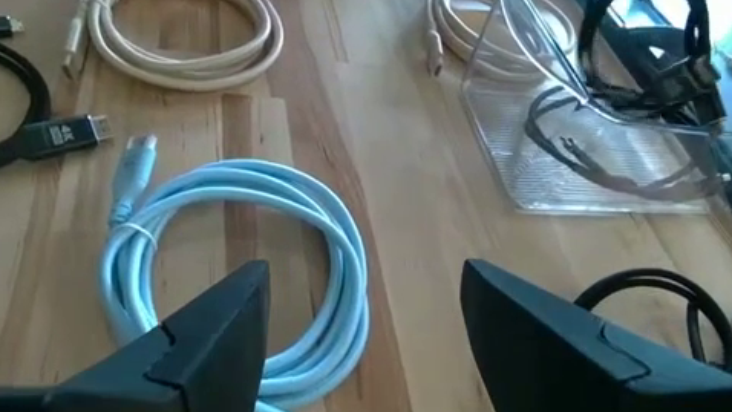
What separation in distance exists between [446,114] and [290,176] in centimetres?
16.0

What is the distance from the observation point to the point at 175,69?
307 mm

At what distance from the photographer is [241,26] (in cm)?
37.9

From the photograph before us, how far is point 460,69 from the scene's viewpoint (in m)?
0.433

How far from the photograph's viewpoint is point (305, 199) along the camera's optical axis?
27.6 cm

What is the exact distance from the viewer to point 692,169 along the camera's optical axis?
1.245 feet

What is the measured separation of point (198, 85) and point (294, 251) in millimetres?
131

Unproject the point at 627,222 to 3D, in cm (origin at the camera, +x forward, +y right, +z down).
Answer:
(38.0, 19.1, 1.2)

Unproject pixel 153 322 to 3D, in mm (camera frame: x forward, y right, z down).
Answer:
(218, -96, 53)

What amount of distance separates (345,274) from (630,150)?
24.5 centimetres

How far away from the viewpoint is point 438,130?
37.8cm

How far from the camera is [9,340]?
0.674ft

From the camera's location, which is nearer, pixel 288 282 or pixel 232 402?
pixel 232 402

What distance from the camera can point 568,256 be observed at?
0.342 m

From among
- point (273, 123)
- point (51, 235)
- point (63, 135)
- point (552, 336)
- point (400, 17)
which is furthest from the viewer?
point (400, 17)

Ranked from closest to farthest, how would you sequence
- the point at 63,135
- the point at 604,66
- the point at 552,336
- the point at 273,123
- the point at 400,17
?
the point at 552,336, the point at 63,135, the point at 273,123, the point at 400,17, the point at 604,66

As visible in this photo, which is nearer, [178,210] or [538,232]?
[178,210]

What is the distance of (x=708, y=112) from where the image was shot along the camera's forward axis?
33.9cm

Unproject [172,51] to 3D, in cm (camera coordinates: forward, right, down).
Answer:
(33.9, -13.8, -11.0)

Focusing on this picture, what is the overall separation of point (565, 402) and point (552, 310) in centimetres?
1.5

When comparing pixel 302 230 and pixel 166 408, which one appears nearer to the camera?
pixel 166 408

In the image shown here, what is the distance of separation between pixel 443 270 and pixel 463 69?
0.208 meters

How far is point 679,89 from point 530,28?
0.108 meters
